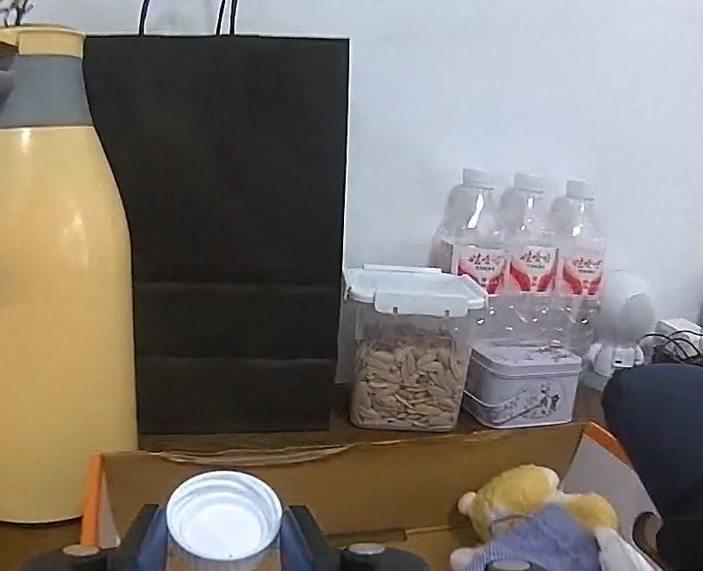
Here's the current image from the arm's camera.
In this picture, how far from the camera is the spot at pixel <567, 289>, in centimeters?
68.2 centimeters.
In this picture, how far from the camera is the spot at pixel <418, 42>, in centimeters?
63.8 centimeters.
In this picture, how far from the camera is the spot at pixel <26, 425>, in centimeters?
35.7 centimeters.
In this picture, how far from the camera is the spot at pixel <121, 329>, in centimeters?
40.8 centimeters.
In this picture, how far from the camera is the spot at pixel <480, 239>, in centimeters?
66.5 centimeters.
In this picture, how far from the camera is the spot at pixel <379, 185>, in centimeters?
65.9 centimeters.
